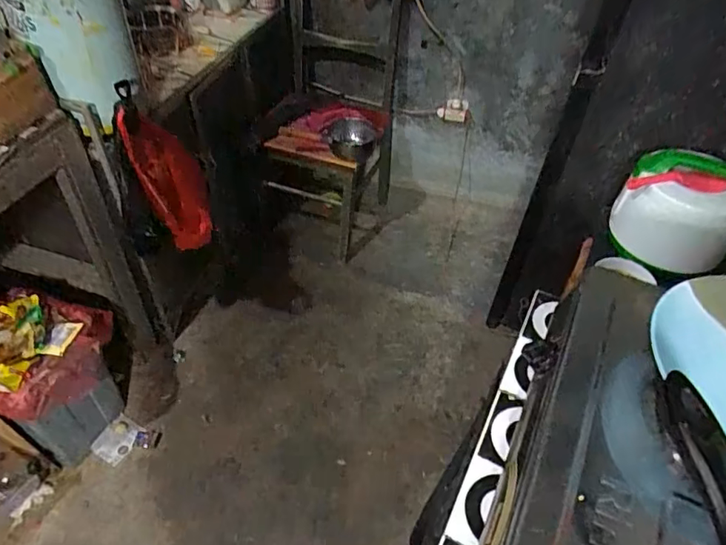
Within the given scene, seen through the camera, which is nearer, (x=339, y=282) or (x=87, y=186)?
(x=87, y=186)

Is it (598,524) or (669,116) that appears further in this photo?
(669,116)

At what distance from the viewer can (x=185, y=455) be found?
52.98 inches

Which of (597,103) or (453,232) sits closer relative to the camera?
(597,103)

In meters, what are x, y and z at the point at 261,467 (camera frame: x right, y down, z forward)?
(-0.270, 0.517, 1.369)

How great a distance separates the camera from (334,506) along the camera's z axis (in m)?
1.322

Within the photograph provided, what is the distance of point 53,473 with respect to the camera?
1.257 meters

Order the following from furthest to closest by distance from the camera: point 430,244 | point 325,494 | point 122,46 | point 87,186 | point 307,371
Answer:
point 430,244 > point 307,371 > point 325,494 > point 87,186 > point 122,46

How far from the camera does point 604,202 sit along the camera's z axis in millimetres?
1319

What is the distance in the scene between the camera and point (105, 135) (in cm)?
99.2

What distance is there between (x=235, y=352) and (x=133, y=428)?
33.7 cm

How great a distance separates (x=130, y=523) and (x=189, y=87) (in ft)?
3.384

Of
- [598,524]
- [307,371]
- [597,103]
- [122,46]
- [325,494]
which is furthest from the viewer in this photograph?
[307,371]

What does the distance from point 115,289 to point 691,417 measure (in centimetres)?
120.5

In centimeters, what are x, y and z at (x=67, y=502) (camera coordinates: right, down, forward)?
(-70.5, 54.9, 123.3)

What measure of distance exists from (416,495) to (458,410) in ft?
0.825

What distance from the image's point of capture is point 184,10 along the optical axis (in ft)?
3.903

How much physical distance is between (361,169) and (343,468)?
3.928ft

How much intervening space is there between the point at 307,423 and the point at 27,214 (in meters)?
0.890

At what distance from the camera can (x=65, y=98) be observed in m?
0.932

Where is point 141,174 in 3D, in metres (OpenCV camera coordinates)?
(-0.452, -0.200, 1.051)

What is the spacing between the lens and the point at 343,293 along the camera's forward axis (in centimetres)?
166.8

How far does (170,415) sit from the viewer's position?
1.393 metres
